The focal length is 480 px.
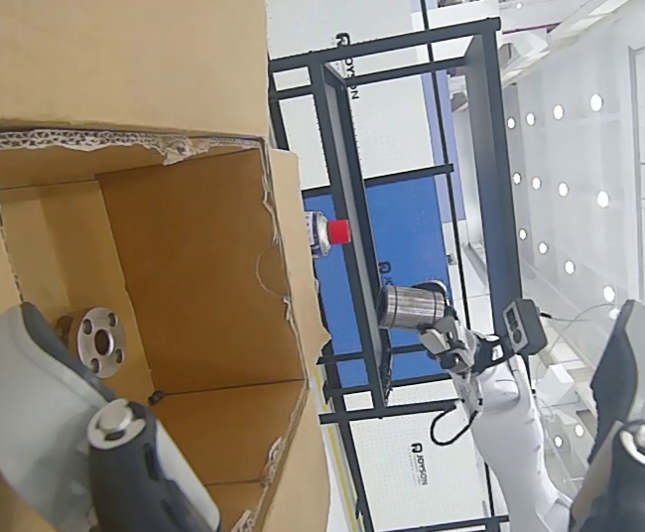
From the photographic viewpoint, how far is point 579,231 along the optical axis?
6.15m

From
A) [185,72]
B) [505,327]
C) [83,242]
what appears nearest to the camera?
[185,72]

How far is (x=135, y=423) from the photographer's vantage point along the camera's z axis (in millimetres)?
85

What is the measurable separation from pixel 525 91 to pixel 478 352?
274.67 inches

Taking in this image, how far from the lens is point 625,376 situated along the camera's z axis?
9.6cm

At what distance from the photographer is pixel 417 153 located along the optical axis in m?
3.06

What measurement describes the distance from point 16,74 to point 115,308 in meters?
0.34

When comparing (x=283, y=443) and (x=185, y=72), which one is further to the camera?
(x=283, y=443)

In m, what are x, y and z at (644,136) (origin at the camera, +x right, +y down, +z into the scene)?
(3.604, -1.479, 4.902)

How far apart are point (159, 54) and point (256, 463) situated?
27.0cm

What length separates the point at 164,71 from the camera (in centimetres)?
22.7

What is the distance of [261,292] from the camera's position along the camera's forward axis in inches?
17.92

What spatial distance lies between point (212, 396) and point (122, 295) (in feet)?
0.41

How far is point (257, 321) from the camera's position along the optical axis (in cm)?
46.3

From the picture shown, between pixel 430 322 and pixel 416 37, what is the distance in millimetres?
571

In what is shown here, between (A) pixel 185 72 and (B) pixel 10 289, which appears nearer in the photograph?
(B) pixel 10 289

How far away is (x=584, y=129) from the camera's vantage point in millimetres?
5739

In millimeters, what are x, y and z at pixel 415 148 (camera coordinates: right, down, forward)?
(598, -761, 3058)

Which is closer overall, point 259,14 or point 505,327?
point 259,14

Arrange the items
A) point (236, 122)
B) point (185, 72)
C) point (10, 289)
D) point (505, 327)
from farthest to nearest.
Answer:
point (505, 327) > point (236, 122) > point (185, 72) > point (10, 289)

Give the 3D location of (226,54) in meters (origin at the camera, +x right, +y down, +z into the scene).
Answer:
(-0.058, -0.130, 0.305)

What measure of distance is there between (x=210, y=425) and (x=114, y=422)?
360 millimetres

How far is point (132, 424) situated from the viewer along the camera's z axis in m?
0.09
